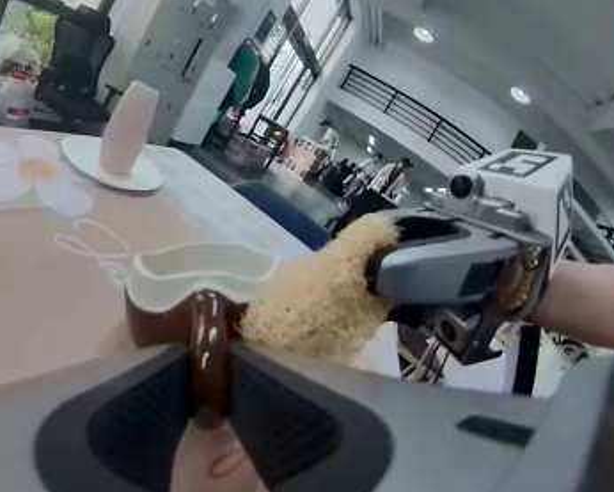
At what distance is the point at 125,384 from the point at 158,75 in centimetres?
258.0

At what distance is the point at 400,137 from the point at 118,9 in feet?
16.061

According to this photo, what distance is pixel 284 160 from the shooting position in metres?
4.644

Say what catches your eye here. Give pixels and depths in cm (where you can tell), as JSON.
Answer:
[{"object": "sponge", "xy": [320, 293], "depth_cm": 12.5}, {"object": "cup", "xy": [197, 276]}]

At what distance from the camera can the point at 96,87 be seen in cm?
148.6

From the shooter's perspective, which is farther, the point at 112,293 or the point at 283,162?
the point at 283,162

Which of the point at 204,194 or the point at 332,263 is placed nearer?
the point at 332,263

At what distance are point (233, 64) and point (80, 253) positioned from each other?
3355mm

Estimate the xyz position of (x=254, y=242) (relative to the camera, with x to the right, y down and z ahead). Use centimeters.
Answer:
(-8.0, -0.5, 41.6)

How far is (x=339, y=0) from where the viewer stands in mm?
3955

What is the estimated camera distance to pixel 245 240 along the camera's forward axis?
15.67 inches

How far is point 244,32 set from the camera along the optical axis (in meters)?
2.615

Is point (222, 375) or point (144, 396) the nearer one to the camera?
point (144, 396)

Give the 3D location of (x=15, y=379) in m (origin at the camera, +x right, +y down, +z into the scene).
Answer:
(-0.138, 0.077, 0.077)

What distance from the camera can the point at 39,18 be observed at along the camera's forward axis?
0.930m

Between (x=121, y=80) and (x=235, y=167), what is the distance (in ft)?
5.550

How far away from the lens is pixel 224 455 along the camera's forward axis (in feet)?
0.463

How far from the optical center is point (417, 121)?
15.932 feet
